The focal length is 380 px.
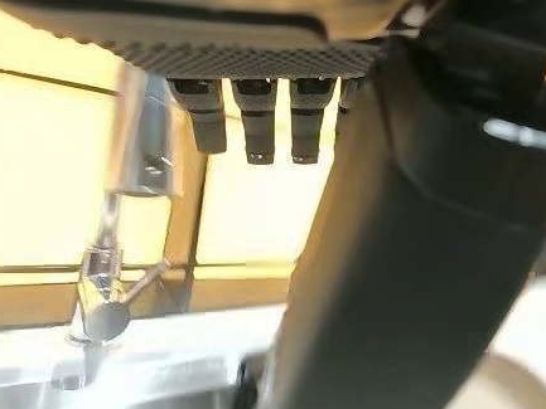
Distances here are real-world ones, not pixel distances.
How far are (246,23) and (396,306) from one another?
0.158ft

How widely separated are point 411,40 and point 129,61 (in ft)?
0.177

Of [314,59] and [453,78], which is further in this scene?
[314,59]

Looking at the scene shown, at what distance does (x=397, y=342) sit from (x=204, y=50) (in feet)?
0.199

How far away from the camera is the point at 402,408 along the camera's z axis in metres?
0.070

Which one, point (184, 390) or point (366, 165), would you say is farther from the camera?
point (184, 390)

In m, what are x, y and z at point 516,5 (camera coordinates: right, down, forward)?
(0.030, -0.024, 0.044)

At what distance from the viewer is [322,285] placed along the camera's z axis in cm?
6.7

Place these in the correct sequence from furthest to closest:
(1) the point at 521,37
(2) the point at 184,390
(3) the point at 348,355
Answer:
(2) the point at 184,390
(3) the point at 348,355
(1) the point at 521,37

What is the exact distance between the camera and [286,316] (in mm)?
83

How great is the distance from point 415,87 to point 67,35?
5.4cm

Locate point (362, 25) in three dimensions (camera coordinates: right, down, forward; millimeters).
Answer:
(13, -26, 53)

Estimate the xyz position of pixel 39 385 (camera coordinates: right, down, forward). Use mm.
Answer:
(-211, 165, 379)

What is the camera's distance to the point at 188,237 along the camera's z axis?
578 millimetres

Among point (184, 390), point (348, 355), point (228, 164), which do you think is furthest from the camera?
point (228, 164)

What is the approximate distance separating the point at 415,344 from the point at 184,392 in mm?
438

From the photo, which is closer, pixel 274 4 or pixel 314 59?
pixel 274 4

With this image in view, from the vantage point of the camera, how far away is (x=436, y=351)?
6.1 cm

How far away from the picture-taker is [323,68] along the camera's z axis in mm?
79

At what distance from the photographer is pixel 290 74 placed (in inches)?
3.31

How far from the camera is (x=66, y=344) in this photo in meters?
0.413

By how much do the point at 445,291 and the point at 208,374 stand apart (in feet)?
1.475

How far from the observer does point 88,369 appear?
399 mm
